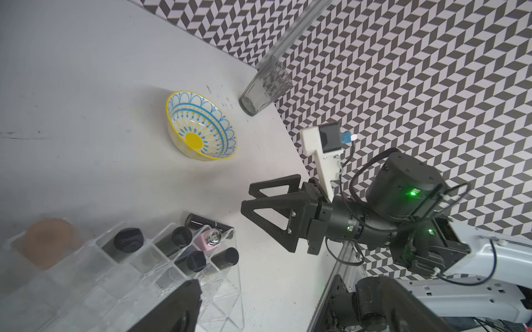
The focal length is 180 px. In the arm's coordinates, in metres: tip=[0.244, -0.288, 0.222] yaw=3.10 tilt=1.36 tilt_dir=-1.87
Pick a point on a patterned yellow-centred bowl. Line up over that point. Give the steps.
Patterned yellow-centred bowl: at (200, 128)
Going straight down, the gripper lands at: (134, 329)
Error right in the picture ≈ -0.037 m, ignoring height (the point only appears right of the landing spot because of the viewpoint)
Error up in the picture ≈ 0.281 m
Picture right, in the arm's axes = (cos(yaw), sin(yaw)) = (cos(3.10), sin(3.10)) = (-0.999, 0.042)
Picture up, in the arm's axes = (-sin(yaw), cos(yaw)) = (-0.042, -0.999)
Move = error right × picture right + error up × picture up = -0.037 × (-0.999, 0.042) + 0.281 × (-0.042, -0.999) = (0.025, -0.282) m
New position = tip + move = (0.244, -0.288) + (0.025, -0.282) = (0.269, -0.570) m
Length of the move = √(0.025² + (-0.282)²) = 0.283 m
Lined up before the move (within 0.02 m)? 0.283 ≥ 0.02, so no
